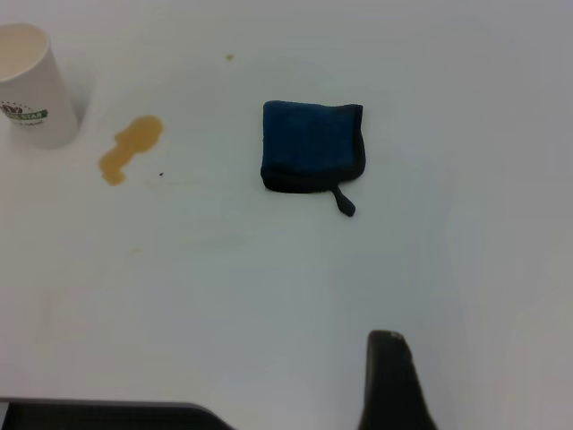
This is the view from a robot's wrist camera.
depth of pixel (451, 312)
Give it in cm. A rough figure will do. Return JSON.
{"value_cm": 49}
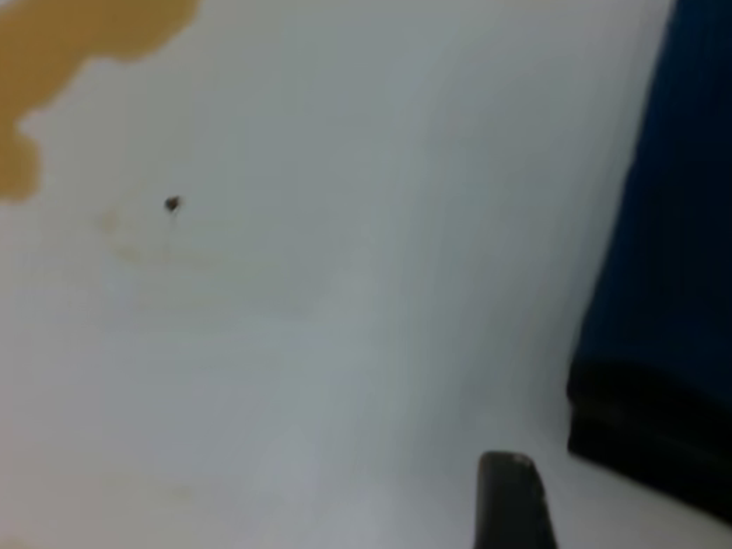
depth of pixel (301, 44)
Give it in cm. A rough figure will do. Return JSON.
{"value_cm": 24}
